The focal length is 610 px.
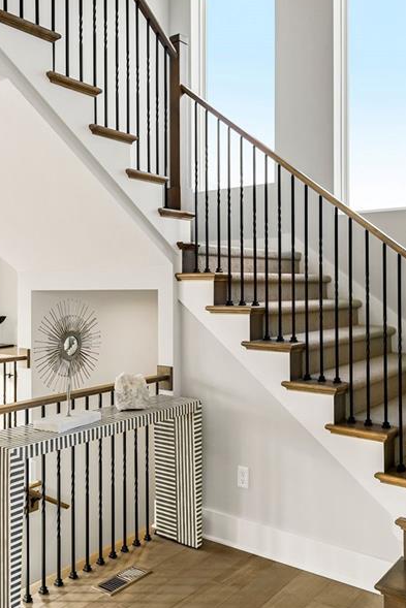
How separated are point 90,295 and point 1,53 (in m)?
2.53

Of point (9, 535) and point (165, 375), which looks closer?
point (9, 535)

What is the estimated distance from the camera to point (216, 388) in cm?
360

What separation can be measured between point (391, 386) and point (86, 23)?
3804mm

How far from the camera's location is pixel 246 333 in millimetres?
3368

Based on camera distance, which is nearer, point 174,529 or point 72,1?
point 174,529

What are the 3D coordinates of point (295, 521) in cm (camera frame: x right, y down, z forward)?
(50, 117, 332)

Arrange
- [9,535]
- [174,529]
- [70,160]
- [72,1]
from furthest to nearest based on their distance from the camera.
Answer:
1. [72,1]
2. [174,529]
3. [70,160]
4. [9,535]

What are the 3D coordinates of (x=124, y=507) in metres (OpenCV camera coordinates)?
(-0.41, 1.07, 3.27)

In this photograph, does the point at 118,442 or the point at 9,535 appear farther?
the point at 118,442

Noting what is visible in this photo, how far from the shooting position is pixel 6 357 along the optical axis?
4687 mm

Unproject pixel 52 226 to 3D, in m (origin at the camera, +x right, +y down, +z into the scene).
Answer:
(-0.96, -0.49, 3.86)

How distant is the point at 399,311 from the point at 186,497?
5.50 ft

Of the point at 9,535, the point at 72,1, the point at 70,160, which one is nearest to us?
the point at 9,535

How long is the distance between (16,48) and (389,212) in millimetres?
2732

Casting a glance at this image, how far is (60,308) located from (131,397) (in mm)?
1835

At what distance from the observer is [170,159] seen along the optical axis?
3731mm

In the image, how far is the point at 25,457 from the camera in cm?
258

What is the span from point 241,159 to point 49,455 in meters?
2.73

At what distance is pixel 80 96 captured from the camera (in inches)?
118

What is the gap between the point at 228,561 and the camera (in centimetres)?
336

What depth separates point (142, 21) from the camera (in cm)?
548

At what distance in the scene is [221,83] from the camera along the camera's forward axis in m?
5.47
